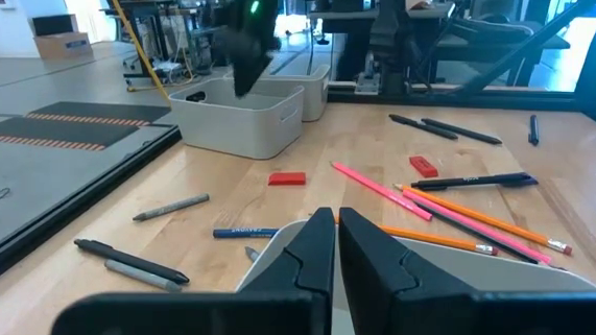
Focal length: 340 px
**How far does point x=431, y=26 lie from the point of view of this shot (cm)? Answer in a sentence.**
The distance between the lens and point x=431, y=26 is 96.9cm.

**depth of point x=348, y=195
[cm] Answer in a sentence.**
The camera sees point x=348, y=195 at a depth of 41.5cm.

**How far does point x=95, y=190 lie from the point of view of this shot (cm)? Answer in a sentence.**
Point x=95, y=190 has a depth from the camera of 42.5cm.

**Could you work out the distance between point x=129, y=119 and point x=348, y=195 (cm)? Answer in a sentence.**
Going straight from point x=129, y=119 to point x=348, y=195 covers 331.2cm.

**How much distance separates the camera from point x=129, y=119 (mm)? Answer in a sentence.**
The range from the camera to point x=129, y=119 is 3237mm.

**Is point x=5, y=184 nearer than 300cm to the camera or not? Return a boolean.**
True

